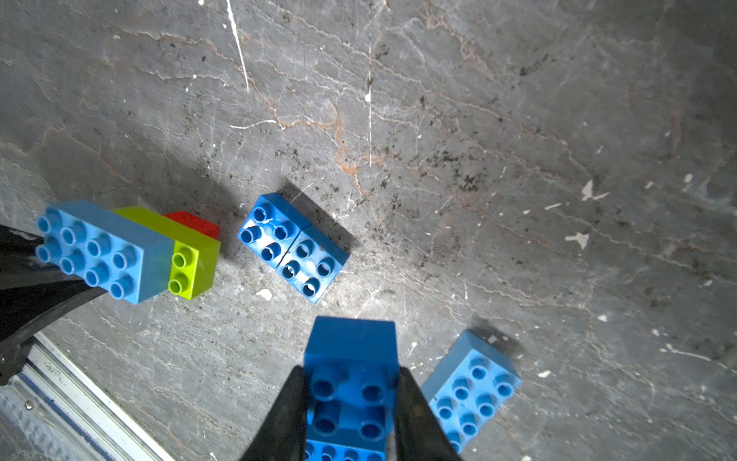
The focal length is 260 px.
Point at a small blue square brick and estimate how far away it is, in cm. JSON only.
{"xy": [275, 223], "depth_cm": 15.4}
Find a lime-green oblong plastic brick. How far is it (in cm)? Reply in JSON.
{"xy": [195, 248], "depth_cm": 15.6}
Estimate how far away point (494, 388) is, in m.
0.145
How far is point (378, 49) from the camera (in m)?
0.143
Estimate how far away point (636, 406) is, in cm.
15.4
